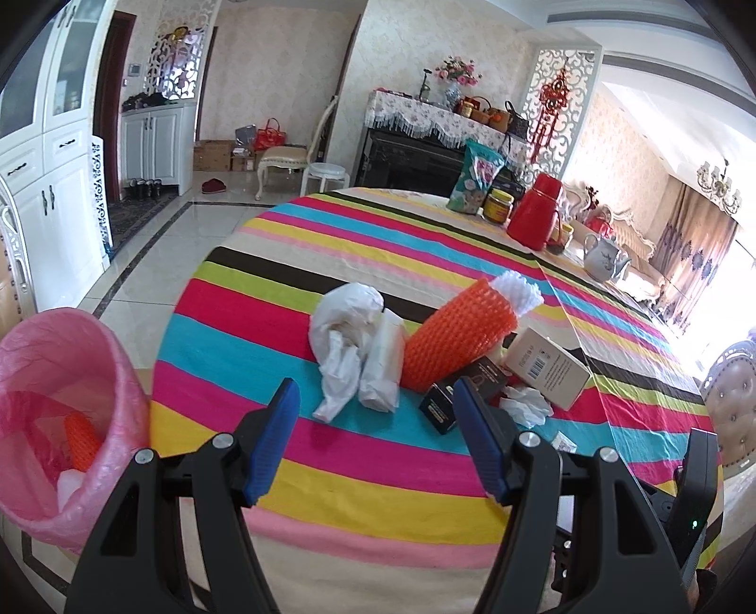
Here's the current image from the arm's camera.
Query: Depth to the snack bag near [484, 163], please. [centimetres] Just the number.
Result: 75.3
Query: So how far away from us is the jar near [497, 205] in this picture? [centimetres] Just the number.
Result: 83.5
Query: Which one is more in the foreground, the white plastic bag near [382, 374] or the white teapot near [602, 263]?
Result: white plastic bag
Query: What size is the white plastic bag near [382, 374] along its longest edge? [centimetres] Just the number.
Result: 9.6
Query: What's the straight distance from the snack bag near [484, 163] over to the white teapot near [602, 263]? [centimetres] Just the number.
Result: 51.1
